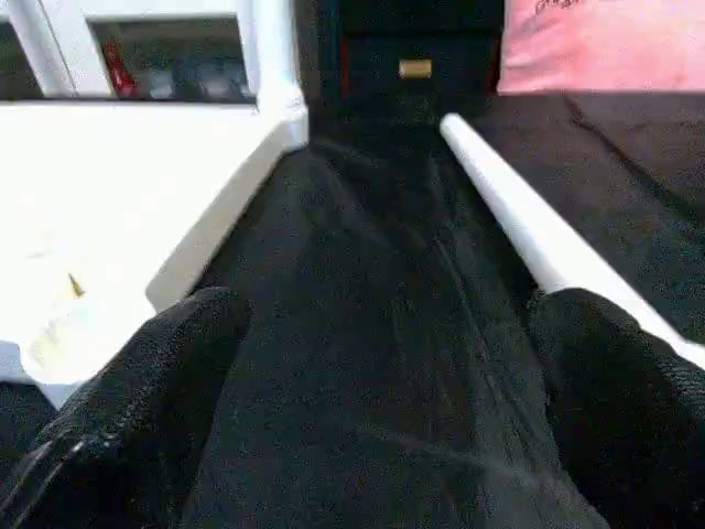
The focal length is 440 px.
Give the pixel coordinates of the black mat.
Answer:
(375, 287)

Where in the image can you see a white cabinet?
(165, 43)

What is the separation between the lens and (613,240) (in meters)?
0.320

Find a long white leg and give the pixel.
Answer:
(539, 237)

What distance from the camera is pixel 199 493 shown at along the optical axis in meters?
0.178

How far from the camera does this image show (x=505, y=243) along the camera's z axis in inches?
12.58

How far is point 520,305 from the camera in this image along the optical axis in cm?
25.9

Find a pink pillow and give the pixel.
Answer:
(599, 43)

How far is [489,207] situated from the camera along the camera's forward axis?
13.97 inches
